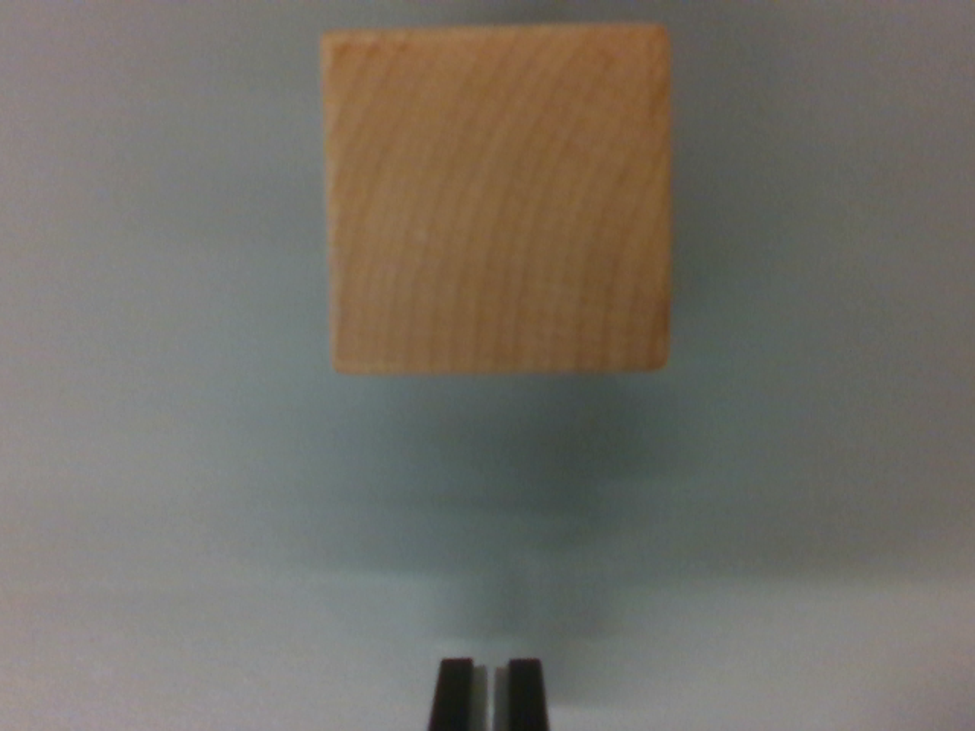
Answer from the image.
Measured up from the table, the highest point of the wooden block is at 4 cm.
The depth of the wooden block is 12 cm.
